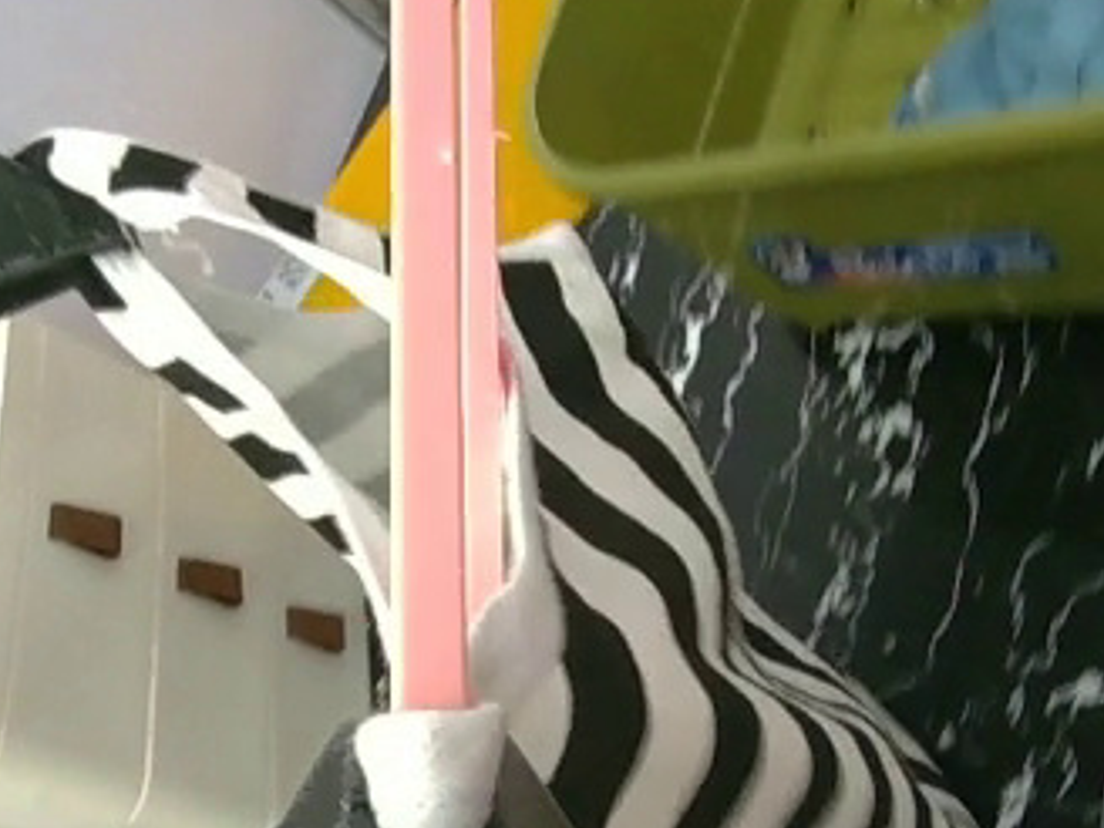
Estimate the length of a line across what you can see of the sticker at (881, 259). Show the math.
Actual size ~ 11.8 cm
Opposite edges: (755, 262), (1055, 257)
Size in pixels = sqrt((1055 - 755)**2 + (262 - 257)**2) = 300 px
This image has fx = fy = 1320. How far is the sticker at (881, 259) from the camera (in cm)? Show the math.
Distance = focal length * actual size / size in pixels = 1320 * 11.8 / 300 = 51.9 cm
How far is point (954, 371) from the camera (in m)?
0.576
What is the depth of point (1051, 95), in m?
0.479
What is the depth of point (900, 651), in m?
0.547
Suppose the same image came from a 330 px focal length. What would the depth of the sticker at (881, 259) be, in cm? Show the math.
Distance = focal length * actual size / size in pixels = 330 * 11.8 / 300 = 13.0 cm
